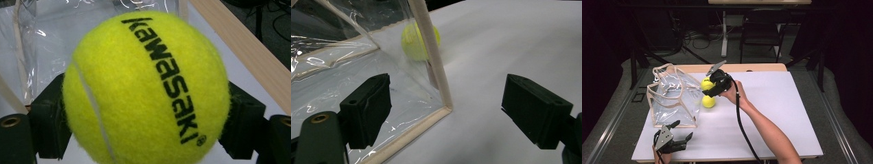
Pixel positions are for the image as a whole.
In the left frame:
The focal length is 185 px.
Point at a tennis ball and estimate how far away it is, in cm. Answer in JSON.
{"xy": [147, 92], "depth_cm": 5.3}
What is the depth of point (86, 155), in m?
0.239
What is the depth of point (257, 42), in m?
0.382
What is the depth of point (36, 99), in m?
0.071
